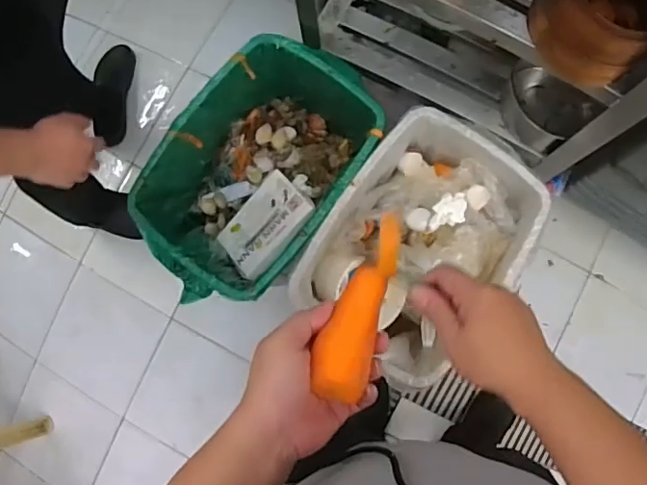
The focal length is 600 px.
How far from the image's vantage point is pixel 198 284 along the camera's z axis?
0.954 meters

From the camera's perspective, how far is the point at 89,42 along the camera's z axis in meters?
1.571

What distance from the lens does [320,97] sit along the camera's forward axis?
114.1cm

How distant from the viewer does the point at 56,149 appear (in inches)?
27.81

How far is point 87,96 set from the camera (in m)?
1.492

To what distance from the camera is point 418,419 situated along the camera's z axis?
1383mm

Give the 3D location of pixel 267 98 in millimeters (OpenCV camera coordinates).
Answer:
(-109, -276, 1113)

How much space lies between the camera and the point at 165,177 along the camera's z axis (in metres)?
0.986

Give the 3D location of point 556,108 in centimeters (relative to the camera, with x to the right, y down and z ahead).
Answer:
(40.9, -24.0, 97.6)

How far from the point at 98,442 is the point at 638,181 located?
1.418m

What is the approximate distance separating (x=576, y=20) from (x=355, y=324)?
1.230ft

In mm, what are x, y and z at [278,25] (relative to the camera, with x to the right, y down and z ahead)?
(-134, -626, 1633)

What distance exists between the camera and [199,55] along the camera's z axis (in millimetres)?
1563

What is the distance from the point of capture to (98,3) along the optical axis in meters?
1.610
